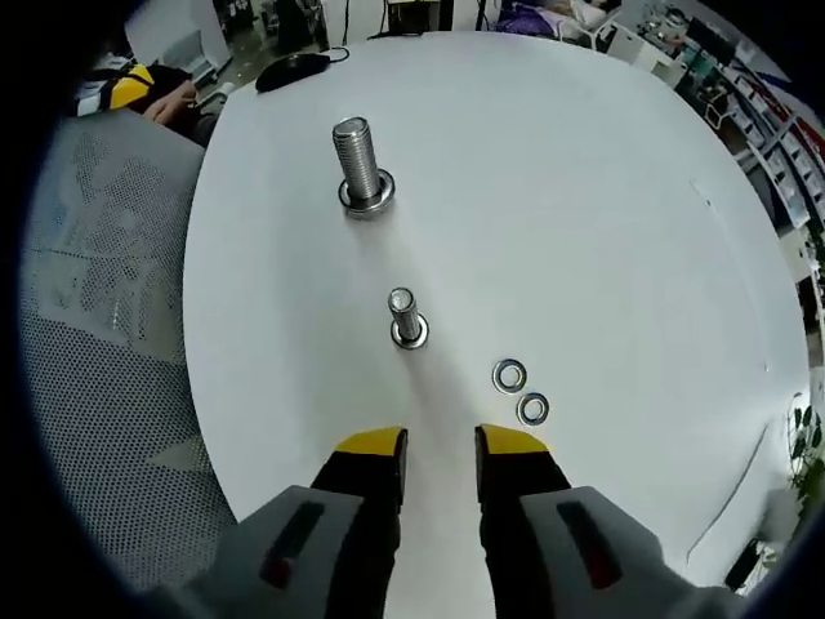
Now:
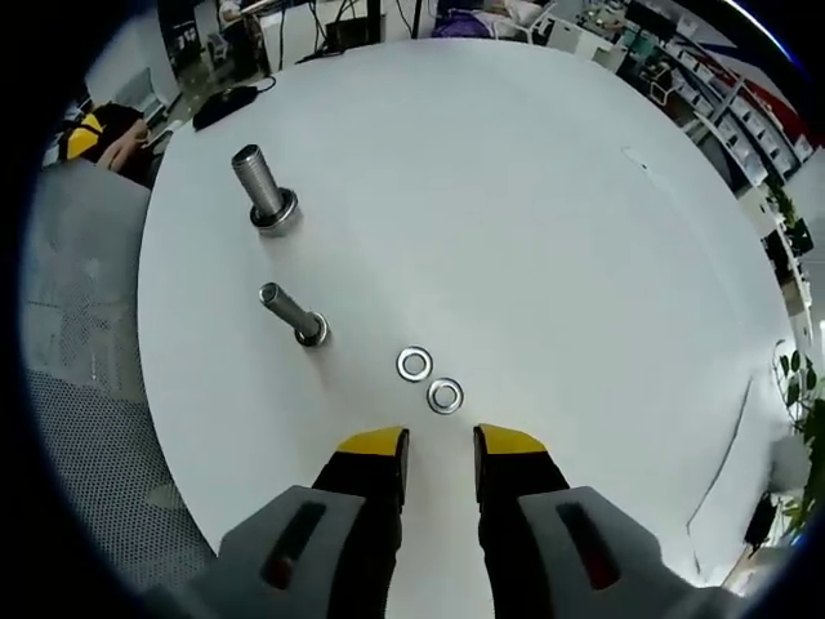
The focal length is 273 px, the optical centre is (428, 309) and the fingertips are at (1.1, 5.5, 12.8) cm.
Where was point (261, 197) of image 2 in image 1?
[357, 177]
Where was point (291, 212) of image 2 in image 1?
[387, 198]
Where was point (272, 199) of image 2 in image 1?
[369, 180]
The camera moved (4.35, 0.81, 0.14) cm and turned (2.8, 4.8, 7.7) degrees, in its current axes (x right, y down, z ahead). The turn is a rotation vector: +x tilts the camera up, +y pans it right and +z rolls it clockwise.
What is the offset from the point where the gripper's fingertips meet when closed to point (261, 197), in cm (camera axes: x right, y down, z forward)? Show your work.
In image 1: (357, 177)
Lens distortion: too large to triangulate
Estimated depth ≈ 13.6 cm
Right of the camera ≈ -10.4 cm
Down from the camera ≈ -6.9 cm
From the fingertips = (right, down, depth) − fingertips = (-10.4, -6.9, 13.6) − (1.1, 5.5, 12.8) = (-11.5, -12.4, 0.8) cm
Would closing now pinch that exact spot? no
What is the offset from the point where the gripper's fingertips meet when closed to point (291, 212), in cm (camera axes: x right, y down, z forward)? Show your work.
In image 1: (387, 198)
Lens distortion: too large to triangulate
Estimated depth ≈ 15.8 cm
Right of the camera ≈ -9.2 cm
Down from the camera ≈ -6.5 cm
From the fingertips = (right, down, depth) − fingertips = (-9.2, -6.5, 15.8) − (1.1, 5.5, 12.8) = (-10.3, -12.0, 3.0) cm
Would closing now pinch that exact spot? no
